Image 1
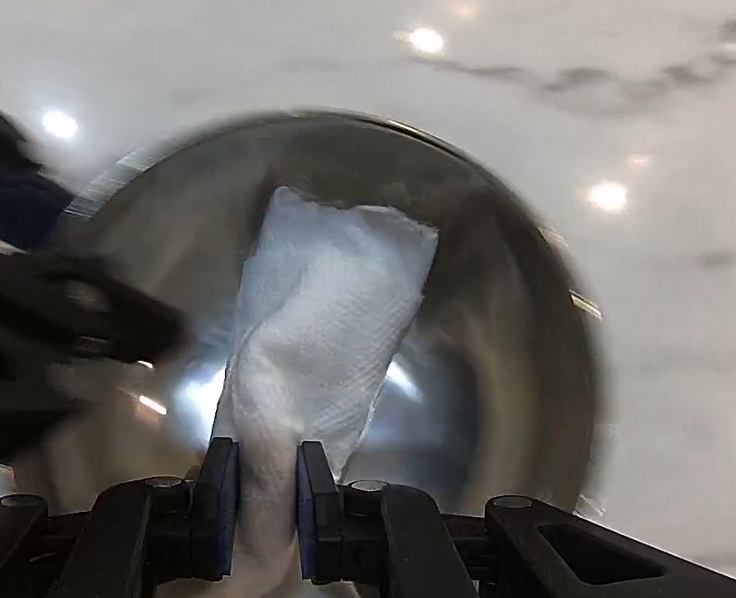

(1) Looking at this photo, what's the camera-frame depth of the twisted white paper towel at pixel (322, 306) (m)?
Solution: approx. 0.14 m
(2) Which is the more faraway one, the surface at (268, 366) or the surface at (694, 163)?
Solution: the surface at (694, 163)
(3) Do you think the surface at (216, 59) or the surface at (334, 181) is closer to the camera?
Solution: the surface at (334, 181)
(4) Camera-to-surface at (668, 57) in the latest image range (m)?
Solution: approx. 0.24 m
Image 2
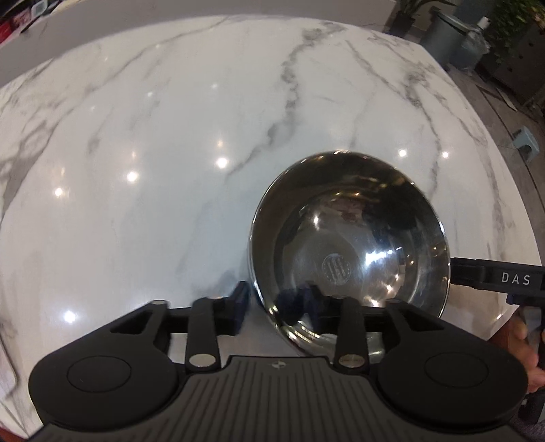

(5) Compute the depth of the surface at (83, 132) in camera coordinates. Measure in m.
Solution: approx. 0.20 m
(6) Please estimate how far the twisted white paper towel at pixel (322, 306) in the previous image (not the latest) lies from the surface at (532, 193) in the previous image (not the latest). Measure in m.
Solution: approx. 0.11 m
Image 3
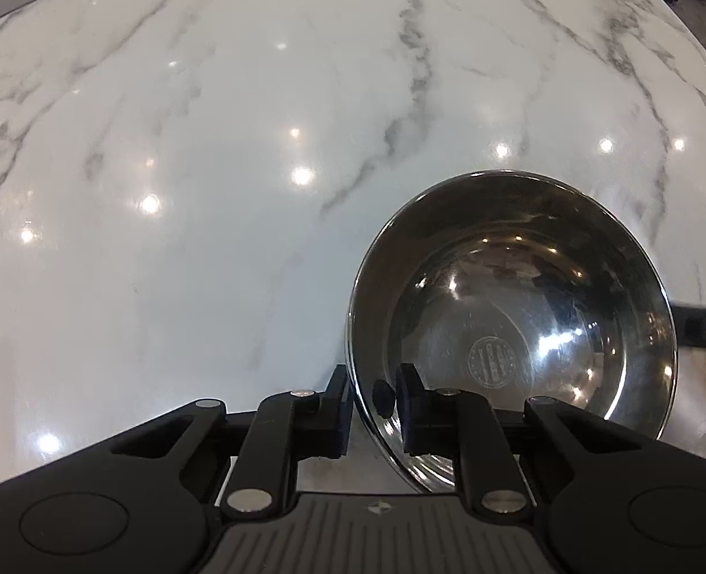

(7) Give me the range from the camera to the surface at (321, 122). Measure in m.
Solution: approx. 0.24 m
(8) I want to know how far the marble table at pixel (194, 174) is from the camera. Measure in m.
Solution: approx. 0.22 m
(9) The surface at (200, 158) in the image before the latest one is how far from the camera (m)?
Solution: approx. 0.21 m
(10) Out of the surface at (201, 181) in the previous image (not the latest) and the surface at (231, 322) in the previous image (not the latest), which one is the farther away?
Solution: the surface at (201, 181) in the previous image (not the latest)
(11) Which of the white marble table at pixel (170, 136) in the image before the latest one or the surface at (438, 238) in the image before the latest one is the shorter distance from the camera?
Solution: the surface at (438, 238) in the image before the latest one
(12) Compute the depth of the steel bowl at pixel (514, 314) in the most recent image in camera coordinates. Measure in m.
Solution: approx. 0.16 m
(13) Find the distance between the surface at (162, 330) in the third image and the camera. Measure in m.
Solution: approx. 0.19 m
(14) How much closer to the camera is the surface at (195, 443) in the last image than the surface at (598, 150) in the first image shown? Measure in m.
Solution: 0.15 m
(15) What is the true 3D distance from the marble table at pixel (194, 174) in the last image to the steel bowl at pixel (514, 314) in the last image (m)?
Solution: approx. 0.18 m
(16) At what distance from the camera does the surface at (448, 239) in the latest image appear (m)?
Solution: approx. 0.16 m
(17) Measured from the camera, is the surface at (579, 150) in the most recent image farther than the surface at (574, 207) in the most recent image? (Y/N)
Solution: Y
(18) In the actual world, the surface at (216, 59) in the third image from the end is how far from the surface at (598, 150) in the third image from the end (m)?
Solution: approx. 0.14 m
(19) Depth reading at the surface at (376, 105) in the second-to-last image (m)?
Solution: approx. 0.28 m
